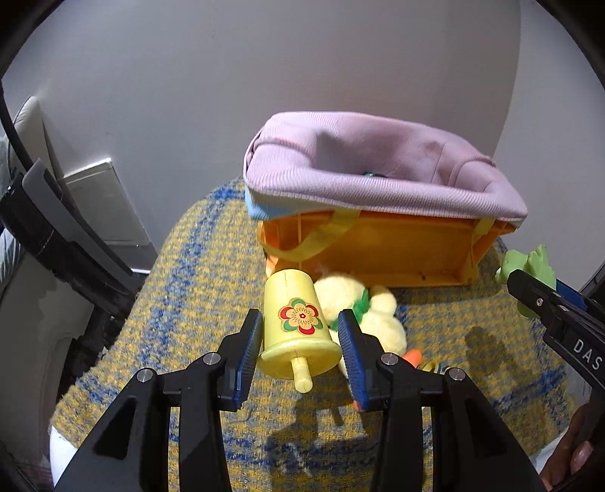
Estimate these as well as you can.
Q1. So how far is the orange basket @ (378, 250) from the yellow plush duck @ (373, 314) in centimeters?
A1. 7.7cm

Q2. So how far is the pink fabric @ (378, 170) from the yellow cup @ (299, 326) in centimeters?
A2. 27.8cm

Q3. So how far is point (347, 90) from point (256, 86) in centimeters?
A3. 15.4cm

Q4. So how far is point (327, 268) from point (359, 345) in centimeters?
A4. 16.7cm

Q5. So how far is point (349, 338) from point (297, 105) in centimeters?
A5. 38.5cm

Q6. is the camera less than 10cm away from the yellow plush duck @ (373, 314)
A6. No

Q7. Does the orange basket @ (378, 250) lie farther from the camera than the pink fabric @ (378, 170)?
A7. No

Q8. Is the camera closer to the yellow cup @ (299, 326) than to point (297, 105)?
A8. Yes

